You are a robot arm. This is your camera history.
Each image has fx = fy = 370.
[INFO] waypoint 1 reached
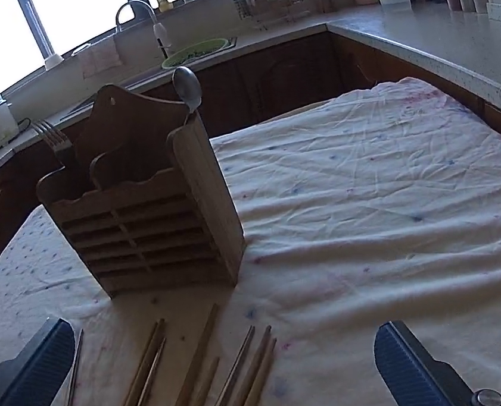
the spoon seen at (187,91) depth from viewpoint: 280 mm
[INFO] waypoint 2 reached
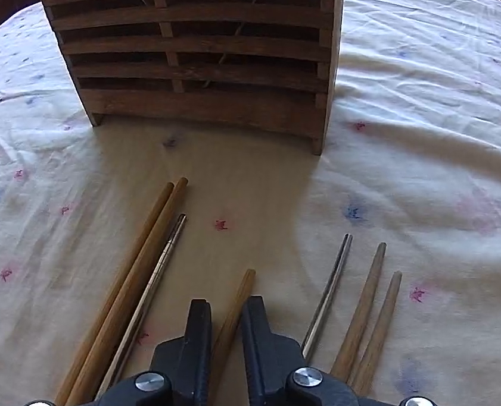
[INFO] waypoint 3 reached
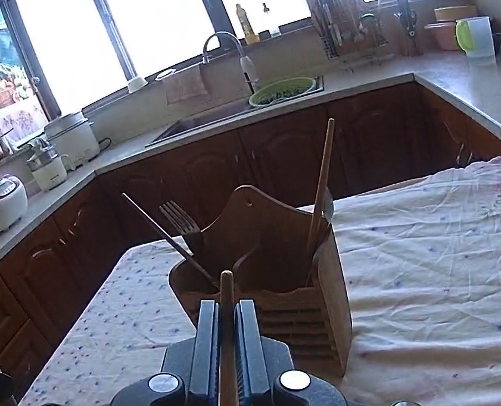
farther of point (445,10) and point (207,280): point (445,10)
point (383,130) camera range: 1298 mm
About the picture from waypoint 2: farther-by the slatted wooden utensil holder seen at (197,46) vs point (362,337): 34 mm
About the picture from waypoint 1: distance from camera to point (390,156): 398 mm
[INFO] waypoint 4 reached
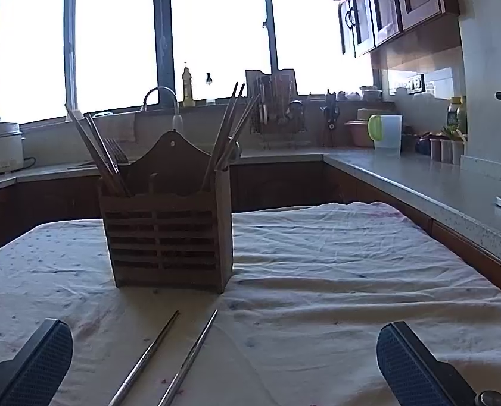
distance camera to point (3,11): 1987 mm
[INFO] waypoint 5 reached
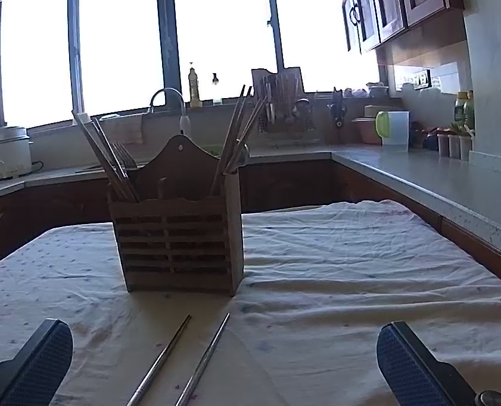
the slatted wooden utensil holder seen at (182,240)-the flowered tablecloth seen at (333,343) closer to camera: the flowered tablecloth
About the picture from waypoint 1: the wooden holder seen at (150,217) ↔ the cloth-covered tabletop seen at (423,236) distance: 221 mm
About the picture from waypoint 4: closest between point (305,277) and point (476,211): point (305,277)
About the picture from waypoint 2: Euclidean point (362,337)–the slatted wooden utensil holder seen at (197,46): 137 mm
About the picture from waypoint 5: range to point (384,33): 1354 mm
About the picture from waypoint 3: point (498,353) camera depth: 265 mm
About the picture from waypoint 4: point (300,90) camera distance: 2148 mm
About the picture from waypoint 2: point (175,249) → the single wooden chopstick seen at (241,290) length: 34 mm
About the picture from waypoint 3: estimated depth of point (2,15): 1885 mm
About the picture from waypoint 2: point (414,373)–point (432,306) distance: 28 mm
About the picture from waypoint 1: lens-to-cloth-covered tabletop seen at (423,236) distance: 276 mm
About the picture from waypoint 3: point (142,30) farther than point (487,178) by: 1485 mm
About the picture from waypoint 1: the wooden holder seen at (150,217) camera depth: 279 mm
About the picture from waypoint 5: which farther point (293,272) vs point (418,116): point (418,116)
